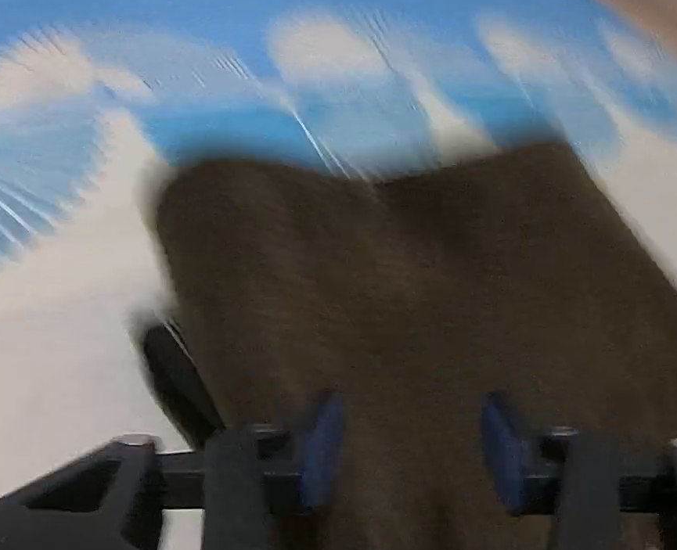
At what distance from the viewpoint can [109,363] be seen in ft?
0.926

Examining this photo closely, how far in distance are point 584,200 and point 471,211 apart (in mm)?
89

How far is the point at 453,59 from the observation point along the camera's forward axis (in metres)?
0.650

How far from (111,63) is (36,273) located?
25.9 centimetres

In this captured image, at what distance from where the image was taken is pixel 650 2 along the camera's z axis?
4.097 ft

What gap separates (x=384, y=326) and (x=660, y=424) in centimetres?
16.0

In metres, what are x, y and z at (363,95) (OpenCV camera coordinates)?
(0.021, -0.169, 0.536)

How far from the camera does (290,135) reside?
0.461 meters

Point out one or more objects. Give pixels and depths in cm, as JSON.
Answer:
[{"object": "bed sheet", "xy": [1, 368], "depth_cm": 26.1}]

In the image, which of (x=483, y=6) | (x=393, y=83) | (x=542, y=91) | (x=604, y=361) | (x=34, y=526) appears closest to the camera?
(x=34, y=526)

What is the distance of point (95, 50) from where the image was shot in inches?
19.39

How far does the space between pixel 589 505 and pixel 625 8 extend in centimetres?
126.6

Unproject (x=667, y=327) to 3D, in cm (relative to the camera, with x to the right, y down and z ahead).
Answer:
(20.0, 3.3, 31.6)

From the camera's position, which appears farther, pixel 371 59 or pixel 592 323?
pixel 371 59

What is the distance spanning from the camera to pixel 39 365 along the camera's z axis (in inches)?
10.59

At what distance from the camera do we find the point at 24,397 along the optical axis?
255 millimetres

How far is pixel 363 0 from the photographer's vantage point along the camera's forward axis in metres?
0.720

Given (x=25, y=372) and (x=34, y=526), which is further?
(x=25, y=372)
